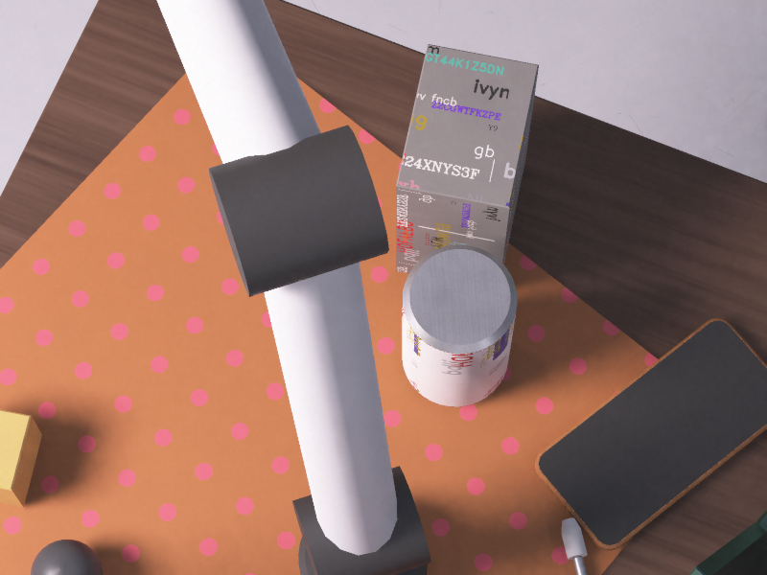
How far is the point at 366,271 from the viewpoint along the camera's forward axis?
1464 mm

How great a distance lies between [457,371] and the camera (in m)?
1.358

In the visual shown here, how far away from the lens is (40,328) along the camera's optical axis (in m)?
1.454

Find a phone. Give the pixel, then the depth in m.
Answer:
[659,435], 1.421 m

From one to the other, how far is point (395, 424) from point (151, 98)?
270mm

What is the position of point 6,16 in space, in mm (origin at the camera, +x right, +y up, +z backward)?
(-381, 273, -2340)

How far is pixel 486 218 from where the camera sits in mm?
1339

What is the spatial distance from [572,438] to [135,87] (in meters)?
0.366

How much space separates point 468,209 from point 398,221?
6.0 centimetres

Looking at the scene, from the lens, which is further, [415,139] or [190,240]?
[190,240]

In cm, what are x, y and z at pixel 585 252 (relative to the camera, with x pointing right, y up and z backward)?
(12.8, 2.2, -146.9)

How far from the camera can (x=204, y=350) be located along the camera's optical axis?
144.9 centimetres

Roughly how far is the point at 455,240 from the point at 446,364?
83mm

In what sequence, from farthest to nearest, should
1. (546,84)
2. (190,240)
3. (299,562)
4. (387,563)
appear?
(546,84) → (190,240) → (299,562) → (387,563)

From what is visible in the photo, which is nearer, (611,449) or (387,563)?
(387,563)

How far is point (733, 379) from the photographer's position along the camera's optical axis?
1.432 metres

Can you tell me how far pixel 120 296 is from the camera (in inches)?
57.48

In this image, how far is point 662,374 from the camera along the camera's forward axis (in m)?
1.433
